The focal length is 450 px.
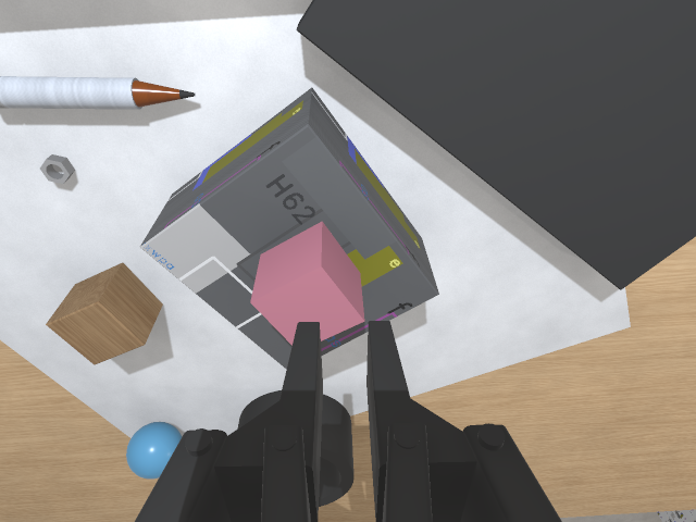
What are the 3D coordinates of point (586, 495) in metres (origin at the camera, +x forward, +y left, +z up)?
(0.481, -0.255, -0.250)

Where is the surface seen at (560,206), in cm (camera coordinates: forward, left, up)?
(24.3, -11.4, 3.0)

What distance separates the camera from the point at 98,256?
280mm

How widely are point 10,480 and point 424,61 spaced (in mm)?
512

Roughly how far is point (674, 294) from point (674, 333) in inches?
1.67

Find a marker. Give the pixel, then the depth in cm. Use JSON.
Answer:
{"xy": [84, 92], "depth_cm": 21.0}

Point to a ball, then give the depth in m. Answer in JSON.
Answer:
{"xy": [152, 449], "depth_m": 0.347}

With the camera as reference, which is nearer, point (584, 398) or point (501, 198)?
point (501, 198)

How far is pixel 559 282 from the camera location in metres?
0.306

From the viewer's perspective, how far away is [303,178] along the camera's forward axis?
0.637 ft

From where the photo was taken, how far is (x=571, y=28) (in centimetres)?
19.2

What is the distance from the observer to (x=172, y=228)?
0.677ft

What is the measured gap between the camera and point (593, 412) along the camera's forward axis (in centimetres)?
39.6

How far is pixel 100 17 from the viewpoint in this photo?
0.205m

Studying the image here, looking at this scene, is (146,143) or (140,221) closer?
(146,143)

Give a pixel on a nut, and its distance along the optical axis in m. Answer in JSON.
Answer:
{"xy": [53, 173], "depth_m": 0.245}

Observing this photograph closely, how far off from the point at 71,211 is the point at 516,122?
0.248m

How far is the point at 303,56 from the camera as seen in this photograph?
0.713 ft

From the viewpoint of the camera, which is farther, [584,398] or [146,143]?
[584,398]

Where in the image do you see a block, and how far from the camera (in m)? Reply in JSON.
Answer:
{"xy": [309, 285], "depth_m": 0.184}

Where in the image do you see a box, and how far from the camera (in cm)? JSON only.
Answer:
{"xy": [280, 204], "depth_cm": 20.1}

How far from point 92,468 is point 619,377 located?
1.546ft
